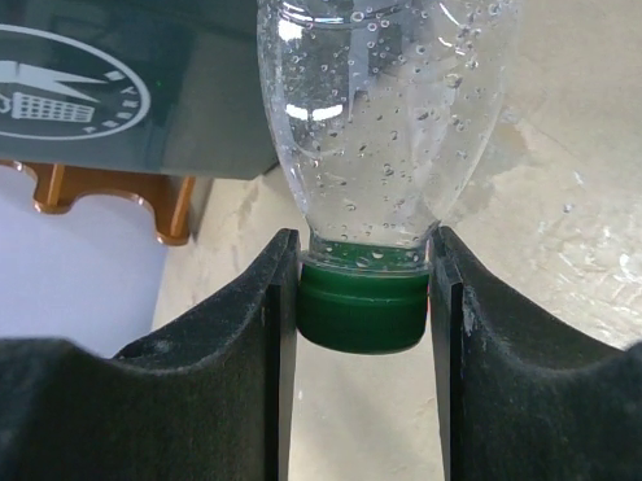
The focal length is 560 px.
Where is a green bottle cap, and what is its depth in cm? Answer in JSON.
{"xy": [359, 306], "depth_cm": 11.7}
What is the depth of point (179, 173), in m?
0.460
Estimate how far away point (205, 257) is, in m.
0.638
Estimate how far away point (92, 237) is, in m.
0.793
